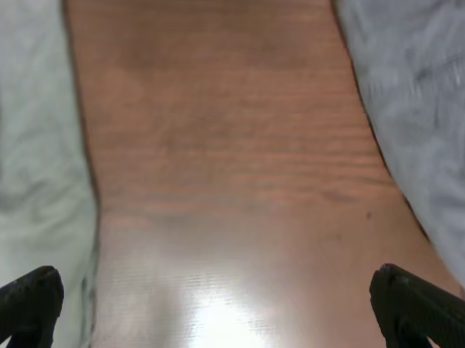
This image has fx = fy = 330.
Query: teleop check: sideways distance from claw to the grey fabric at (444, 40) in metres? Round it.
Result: Right: 0.23 metres
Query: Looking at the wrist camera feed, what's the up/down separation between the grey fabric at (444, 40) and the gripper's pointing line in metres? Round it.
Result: Up: 0.04 metres
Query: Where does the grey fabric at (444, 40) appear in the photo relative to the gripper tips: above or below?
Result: Above
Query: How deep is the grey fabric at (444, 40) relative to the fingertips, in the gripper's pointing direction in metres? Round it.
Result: Roughly 0.29 metres
